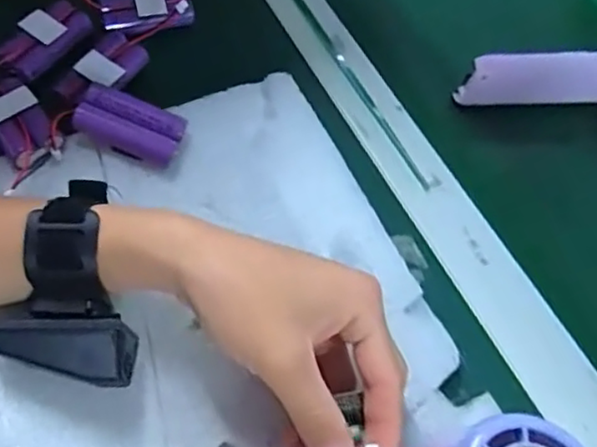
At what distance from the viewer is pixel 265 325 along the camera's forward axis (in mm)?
271

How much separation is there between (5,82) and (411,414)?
30.8cm

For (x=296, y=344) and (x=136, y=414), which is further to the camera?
(x=136, y=414)

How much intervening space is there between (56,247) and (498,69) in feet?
0.993

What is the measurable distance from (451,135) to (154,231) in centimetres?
29.9

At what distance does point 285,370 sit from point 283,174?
0.154m

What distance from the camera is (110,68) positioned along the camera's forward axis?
39.2cm

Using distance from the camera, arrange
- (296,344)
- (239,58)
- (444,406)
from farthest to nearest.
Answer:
(239,58) > (444,406) > (296,344)

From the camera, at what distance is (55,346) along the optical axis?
0.935ft

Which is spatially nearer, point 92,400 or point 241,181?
point 92,400

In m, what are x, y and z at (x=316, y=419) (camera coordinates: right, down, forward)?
(0.005, 0.081, 0.279)

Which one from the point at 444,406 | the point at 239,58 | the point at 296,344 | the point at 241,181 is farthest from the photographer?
the point at 239,58

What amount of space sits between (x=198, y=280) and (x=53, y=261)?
0.070m

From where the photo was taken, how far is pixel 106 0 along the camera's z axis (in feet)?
1.377

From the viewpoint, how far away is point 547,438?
0.989 ft

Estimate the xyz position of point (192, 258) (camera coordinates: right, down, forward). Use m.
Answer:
(-0.047, 0.015, 0.276)

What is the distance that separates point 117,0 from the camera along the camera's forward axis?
42.6 centimetres

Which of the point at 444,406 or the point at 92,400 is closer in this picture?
the point at 92,400

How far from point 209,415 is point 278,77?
21.9cm

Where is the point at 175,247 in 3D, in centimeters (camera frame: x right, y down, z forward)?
(-5.5, 1.1, 27.6)

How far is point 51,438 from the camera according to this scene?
298mm

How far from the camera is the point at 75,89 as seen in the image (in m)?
0.385

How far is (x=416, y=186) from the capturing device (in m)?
0.426
